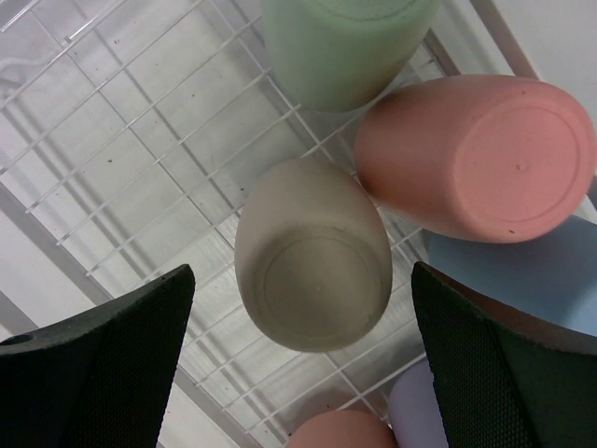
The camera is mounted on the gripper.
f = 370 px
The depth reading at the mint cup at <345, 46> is 11.6 cm.
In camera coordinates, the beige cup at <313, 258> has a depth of 12.2 cm.
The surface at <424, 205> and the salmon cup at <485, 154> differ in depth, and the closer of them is the salmon cup at <485, 154>.
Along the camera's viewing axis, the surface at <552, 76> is 24.0 cm out.
